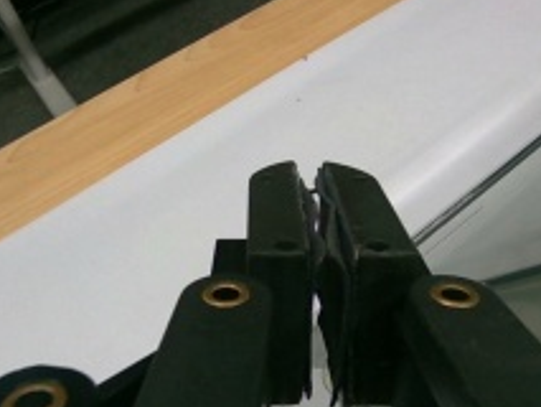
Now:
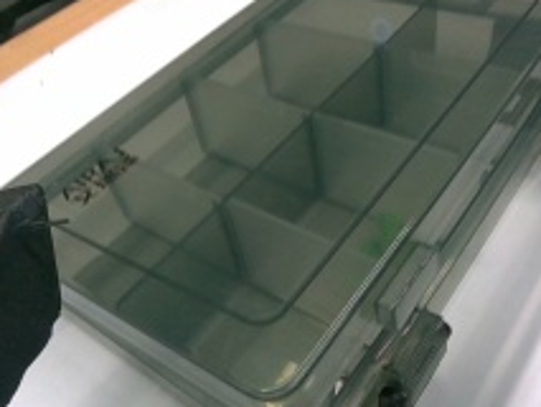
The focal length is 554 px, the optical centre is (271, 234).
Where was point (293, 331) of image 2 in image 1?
out of view
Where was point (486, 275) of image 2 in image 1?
out of view
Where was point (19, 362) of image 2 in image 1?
on the gripper
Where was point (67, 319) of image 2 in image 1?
out of view
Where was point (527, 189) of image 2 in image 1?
out of view
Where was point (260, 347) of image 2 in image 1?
out of view
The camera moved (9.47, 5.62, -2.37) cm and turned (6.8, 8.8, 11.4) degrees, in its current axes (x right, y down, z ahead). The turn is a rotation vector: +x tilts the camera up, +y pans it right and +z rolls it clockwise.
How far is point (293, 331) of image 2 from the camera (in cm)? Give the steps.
Match in image 1: out of view, so can't triangulate
Estimated depth ≈ 18.0 cm
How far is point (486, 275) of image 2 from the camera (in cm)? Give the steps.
Match in image 1: out of view, so can't triangulate
Estimated depth ≈ 18.4 cm
